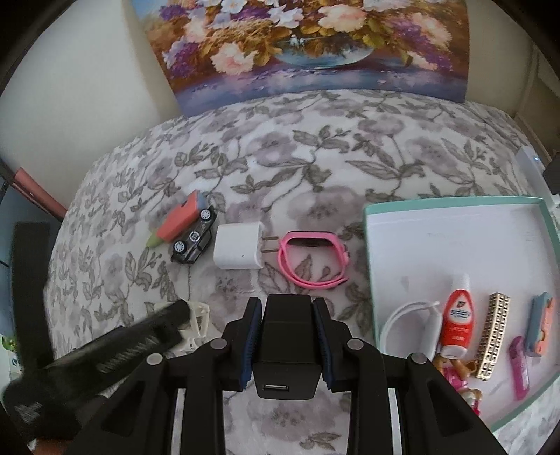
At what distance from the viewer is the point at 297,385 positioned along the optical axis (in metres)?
0.087

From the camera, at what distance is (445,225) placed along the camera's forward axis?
0.167m

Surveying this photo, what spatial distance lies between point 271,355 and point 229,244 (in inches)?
4.86

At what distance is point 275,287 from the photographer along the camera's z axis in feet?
0.619

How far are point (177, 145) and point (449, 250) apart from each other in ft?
1.434

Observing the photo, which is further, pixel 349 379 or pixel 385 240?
pixel 385 240

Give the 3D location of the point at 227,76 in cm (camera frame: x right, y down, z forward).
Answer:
(-10.4, -31.3, 29.4)

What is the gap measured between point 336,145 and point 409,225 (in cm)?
13.2

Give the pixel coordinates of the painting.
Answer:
(308, 53)

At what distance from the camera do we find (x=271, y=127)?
0.916 feet

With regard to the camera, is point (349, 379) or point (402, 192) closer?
point (349, 379)

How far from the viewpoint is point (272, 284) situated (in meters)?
0.190

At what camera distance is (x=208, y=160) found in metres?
0.283

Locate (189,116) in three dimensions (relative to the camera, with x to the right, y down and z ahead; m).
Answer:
(-0.202, -0.281, 0.369)

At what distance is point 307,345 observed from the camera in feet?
0.279

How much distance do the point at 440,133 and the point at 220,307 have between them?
1.176 feet

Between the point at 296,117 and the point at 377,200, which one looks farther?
the point at 296,117

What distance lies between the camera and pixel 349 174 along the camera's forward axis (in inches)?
8.54
